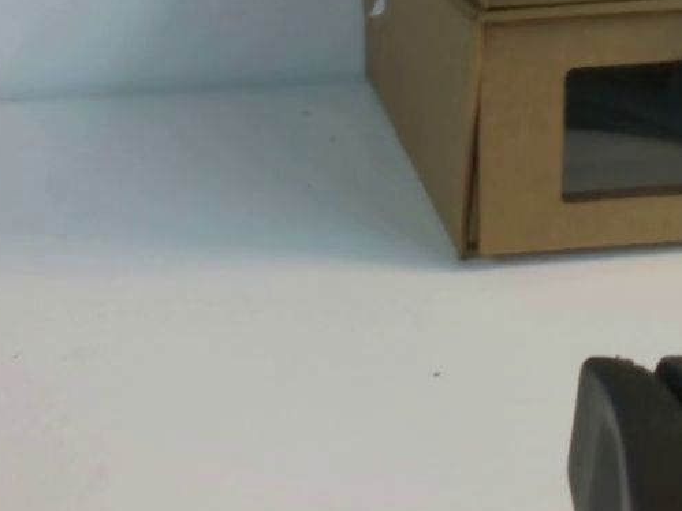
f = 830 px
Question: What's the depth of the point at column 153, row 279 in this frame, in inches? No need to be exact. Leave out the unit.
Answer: 18

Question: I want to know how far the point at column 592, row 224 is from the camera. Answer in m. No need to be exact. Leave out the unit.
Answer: 0.46

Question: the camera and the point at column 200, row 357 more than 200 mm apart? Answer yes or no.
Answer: yes

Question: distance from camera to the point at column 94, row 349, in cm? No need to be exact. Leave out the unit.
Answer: 40

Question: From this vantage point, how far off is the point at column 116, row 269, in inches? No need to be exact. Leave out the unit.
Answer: 18

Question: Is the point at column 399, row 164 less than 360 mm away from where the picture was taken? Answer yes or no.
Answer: no

